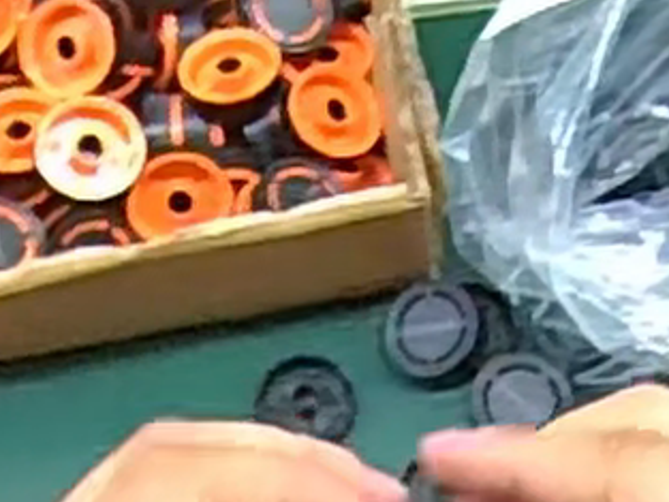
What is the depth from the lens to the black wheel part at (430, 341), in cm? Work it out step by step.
Edges: (430, 281), (430, 387)
Real size across the view ≈ 2.7 cm
Size in the image = 387 - 281 = 106 px
Focal length ≈ 1610 px
Depth = focal length · real size / size in the image = 1610 · 2.7 / 106 = 41.0 cm
